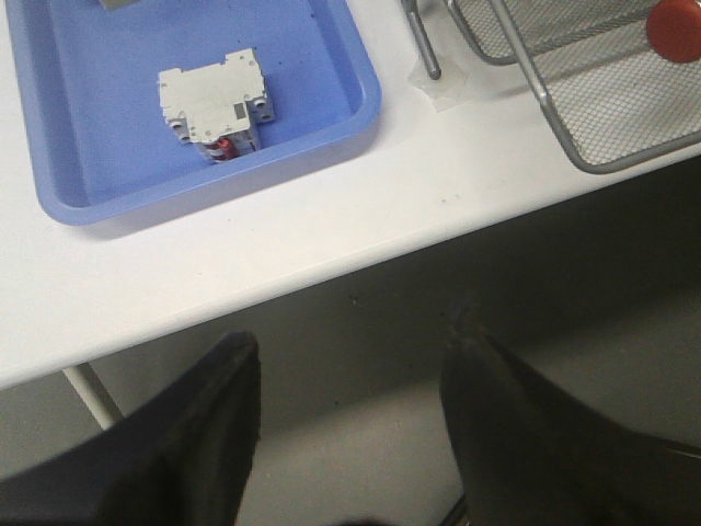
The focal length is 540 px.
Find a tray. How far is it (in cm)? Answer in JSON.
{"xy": [107, 158], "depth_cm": 42.3}
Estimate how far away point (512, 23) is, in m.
0.28
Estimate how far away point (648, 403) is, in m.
1.05
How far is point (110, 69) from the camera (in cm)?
44.9
